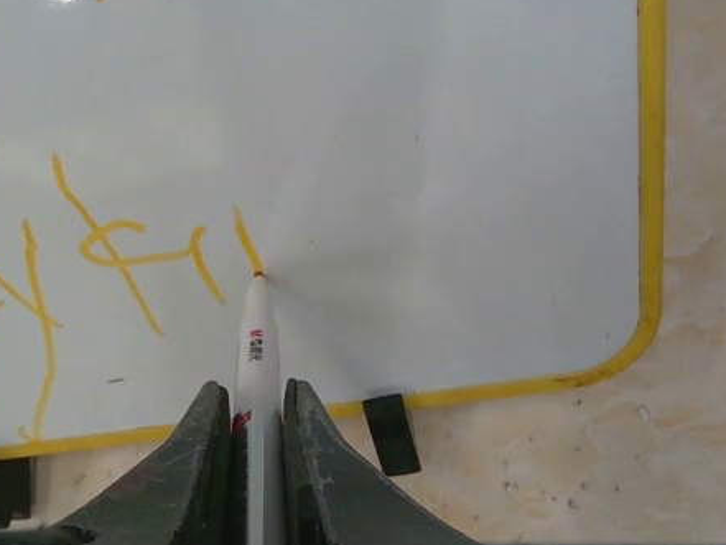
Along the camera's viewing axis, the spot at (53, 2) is 17.7cm out.
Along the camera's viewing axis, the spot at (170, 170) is 19.9cm out.
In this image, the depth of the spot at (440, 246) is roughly 20.8cm.
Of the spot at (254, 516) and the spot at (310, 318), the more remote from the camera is the spot at (310, 318).
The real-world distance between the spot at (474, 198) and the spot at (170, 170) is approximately 8.6cm.
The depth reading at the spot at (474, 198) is 20.1cm.
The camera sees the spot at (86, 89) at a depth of 18.8cm.
